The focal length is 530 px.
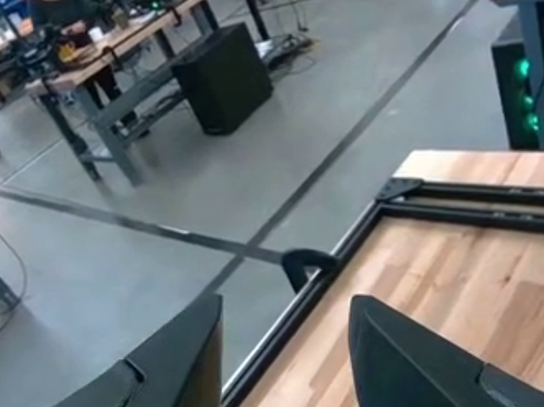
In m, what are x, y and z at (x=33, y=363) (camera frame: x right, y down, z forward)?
(-1.084, 0.728, 2.330)

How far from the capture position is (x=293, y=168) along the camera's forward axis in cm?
283.0

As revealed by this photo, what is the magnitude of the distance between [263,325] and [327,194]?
0.793 metres

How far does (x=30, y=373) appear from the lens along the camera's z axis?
2.273 meters

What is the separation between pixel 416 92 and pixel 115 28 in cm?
194.4

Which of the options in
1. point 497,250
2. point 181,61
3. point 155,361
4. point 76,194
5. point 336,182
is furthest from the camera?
point 76,194

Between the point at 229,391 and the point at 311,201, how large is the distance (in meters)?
1.863

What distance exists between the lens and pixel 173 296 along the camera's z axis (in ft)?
7.651

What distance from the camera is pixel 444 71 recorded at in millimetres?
3049

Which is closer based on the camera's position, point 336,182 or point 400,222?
point 400,222

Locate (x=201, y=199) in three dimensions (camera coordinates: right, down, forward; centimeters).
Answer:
(-39.6, -2.1, 295.7)

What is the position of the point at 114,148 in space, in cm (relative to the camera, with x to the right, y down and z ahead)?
(-101.3, -35.1, 338.7)

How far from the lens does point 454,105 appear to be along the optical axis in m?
2.707

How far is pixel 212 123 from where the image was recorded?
3.520 metres

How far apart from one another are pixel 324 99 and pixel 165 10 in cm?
113.9

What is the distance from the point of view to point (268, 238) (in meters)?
2.396

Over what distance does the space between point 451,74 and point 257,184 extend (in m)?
1.234

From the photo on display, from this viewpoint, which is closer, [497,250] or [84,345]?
[497,250]

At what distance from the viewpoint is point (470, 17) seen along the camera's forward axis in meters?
3.535

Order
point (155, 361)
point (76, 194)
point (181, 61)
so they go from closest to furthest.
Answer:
point (155, 361) < point (181, 61) < point (76, 194)

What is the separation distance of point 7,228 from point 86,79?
1347 mm

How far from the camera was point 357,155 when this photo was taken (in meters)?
2.689

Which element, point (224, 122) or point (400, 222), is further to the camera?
point (224, 122)
